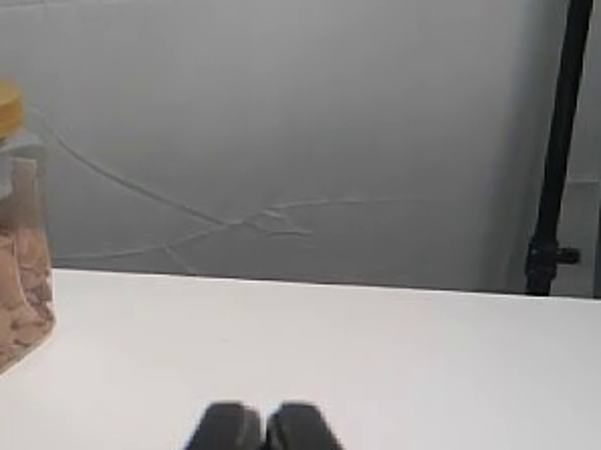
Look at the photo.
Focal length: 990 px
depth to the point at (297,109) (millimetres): 951
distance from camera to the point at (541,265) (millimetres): 917
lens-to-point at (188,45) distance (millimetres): 924
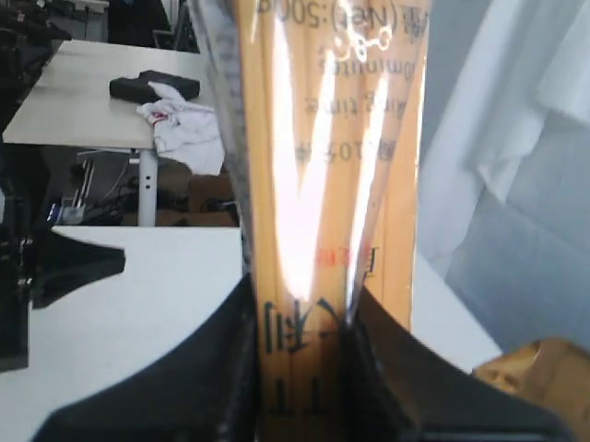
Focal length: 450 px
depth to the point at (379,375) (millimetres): 76
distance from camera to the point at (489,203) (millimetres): 1044
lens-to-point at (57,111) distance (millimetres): 1383
